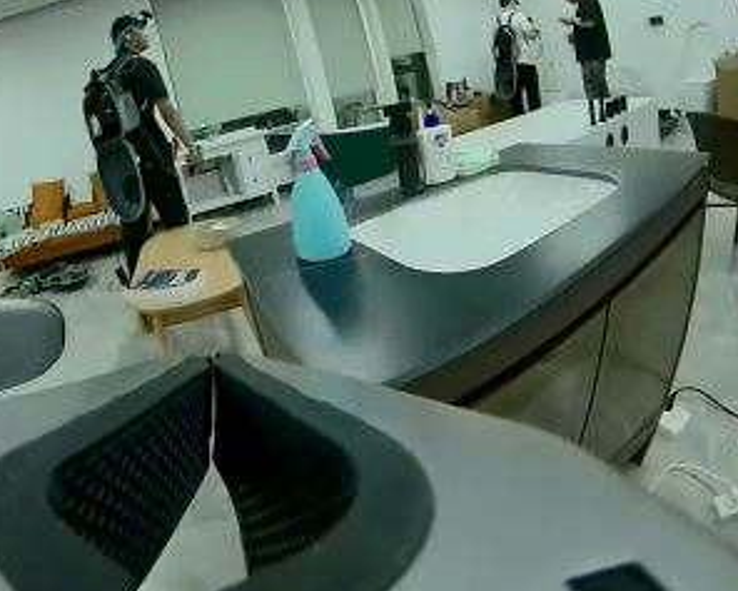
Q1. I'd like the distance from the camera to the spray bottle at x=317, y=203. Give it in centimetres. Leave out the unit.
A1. 51.2

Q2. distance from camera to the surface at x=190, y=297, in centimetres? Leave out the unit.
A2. 111.0

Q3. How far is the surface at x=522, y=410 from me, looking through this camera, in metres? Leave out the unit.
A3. 0.476

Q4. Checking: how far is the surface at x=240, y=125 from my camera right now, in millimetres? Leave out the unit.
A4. 3634

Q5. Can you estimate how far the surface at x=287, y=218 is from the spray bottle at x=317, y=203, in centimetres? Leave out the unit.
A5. 272.9

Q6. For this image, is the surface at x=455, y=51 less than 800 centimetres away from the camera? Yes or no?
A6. Yes

